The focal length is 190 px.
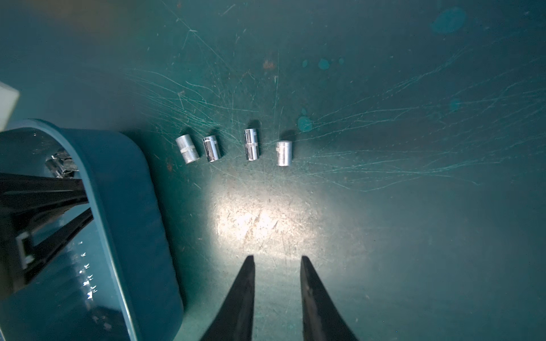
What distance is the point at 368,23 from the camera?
0.460 feet

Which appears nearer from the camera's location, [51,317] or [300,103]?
[300,103]

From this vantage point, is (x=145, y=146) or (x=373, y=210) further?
(x=145, y=146)

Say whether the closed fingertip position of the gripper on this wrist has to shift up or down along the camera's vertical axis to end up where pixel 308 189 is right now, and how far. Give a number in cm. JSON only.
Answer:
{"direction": "up", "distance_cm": 3.1}

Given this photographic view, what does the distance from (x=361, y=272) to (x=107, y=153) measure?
0.232 metres

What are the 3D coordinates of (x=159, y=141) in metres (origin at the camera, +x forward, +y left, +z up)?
(0.189, 0.111, 0.023)

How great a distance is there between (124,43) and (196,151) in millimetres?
117

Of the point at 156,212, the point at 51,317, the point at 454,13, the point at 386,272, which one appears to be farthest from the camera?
the point at 51,317

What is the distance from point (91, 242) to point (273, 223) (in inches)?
8.80

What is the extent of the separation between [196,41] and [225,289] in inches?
8.89

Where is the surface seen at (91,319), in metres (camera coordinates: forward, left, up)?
(0.239, 0.226, -0.180)

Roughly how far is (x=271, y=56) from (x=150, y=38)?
0.116 meters

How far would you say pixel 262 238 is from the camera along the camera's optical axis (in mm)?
183

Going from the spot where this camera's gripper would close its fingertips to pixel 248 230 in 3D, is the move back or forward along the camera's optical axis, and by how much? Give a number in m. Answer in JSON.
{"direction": "forward", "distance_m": 0.090}

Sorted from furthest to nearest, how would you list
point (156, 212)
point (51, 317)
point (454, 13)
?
1. point (51, 317)
2. point (156, 212)
3. point (454, 13)

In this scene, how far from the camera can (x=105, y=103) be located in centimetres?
19.5

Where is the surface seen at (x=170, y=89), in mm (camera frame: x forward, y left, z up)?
(178, 94, 66)

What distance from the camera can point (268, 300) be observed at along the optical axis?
0.193m

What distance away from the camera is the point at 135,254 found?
6.14 inches

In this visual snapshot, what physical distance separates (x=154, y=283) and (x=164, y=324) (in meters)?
0.038

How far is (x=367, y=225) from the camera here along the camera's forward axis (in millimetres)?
162

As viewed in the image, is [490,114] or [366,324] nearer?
[490,114]

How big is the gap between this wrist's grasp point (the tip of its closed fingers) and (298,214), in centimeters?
8.2

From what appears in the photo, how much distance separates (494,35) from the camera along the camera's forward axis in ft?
0.417

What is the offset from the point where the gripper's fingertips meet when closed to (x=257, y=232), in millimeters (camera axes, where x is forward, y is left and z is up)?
(88, 14, -10)

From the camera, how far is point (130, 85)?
186 millimetres

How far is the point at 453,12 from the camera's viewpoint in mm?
130
